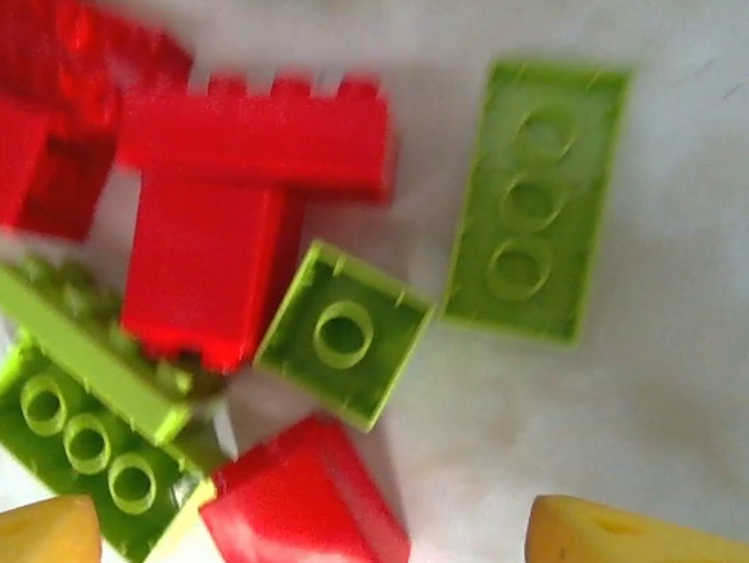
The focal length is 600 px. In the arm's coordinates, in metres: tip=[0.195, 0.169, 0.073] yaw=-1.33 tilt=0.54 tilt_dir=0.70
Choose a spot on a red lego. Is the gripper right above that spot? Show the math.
Red lego: pixel (298, 513)
Going straight down, the gripper lands at: (378, 440)
Gap right in the picture ≈ -0.013 m
Gap up in the picture ≈ -0.011 m
Picture right, in the arm's axes = (cos(yaw), sin(yaw)) = (cos(-1.33), sin(-1.33)) = (0.238, -0.971)
Picture up, in the arm's axes = (-sin(yaw), cos(yaw)) = (0.971, 0.238)
Move = gap right × picture right + gap up × picture up = -0.013 × (0.238, -0.971) + (-0.011) × (0.971, 0.238) = (-0.014, 0.010) m
New position = tip + move = (0.195, 0.169) + (-0.014, 0.010) = (0.181, 0.179) m
Distance to move = √((-0.014)² + 0.010²) = 0.017 m
Lined up (within 0.02 m)? 0.017 < 0.02, so yes
